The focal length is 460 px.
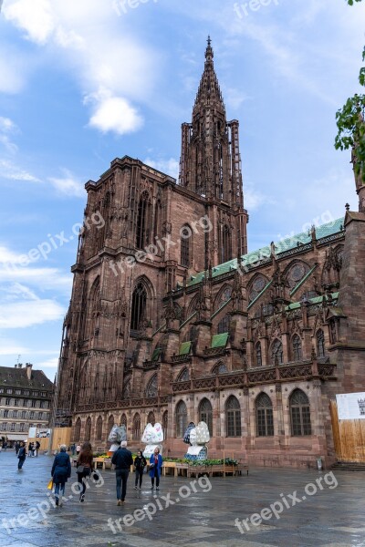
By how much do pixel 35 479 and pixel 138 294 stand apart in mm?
42466

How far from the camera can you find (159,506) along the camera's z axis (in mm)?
10602

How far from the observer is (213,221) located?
232 feet

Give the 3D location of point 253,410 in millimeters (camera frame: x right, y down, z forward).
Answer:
(4089, 7941, 26438)

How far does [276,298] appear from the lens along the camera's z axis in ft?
124

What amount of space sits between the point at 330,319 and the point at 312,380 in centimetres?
453

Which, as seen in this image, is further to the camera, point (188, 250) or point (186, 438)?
point (188, 250)

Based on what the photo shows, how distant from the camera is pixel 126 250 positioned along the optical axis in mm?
58094

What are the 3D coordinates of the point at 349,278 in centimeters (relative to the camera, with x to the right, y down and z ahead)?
(1024, 31, 2797)

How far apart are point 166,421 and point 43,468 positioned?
15449mm

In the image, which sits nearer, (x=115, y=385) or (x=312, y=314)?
(x=312, y=314)

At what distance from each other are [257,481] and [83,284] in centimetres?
4926

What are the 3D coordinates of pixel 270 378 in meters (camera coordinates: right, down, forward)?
(4.97, 5.95, 25.80)

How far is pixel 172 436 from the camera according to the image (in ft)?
102

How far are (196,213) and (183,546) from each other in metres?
65.0

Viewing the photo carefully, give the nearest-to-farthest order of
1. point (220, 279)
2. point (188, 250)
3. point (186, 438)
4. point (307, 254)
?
1. point (186, 438)
2. point (307, 254)
3. point (220, 279)
4. point (188, 250)

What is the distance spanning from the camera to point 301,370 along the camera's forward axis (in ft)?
79.9

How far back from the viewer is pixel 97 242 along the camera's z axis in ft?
219

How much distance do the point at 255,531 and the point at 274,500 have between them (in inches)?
161

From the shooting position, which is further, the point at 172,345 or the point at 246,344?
the point at 172,345

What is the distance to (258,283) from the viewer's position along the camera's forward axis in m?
48.9

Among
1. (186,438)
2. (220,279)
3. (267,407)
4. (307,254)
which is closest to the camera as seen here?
(186,438)

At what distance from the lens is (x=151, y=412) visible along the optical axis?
4128 centimetres
